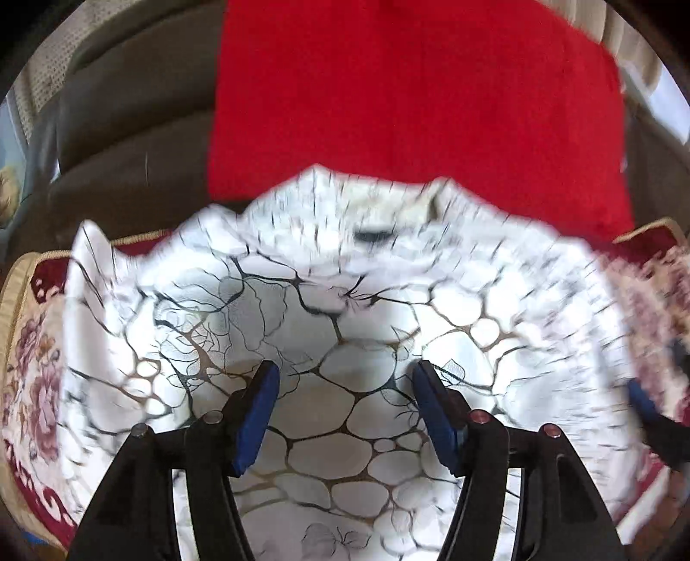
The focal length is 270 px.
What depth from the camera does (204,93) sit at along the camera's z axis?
261 mm

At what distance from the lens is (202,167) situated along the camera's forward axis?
281mm

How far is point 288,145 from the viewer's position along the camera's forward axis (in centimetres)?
28.0

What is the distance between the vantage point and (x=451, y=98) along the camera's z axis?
26.4 centimetres

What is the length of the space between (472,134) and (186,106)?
16.34 inches

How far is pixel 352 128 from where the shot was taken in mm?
277

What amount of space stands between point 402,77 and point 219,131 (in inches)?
9.75

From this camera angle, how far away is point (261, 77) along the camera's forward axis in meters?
0.239

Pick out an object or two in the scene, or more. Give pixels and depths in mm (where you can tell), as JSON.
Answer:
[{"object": "red cloth", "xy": [410, 95], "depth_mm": 263}, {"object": "white crackle-print garment", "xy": [345, 345]}, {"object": "dark sofa", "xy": [130, 143]}]

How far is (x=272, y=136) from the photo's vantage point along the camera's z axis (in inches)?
10.74

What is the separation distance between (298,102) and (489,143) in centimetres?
26.2

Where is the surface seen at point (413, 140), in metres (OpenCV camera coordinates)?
(0.089, -0.200, 0.288)

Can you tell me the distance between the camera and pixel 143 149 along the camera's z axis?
10.46 inches

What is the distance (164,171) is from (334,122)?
0.243m

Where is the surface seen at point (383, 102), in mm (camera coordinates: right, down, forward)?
(49, -245, 266)
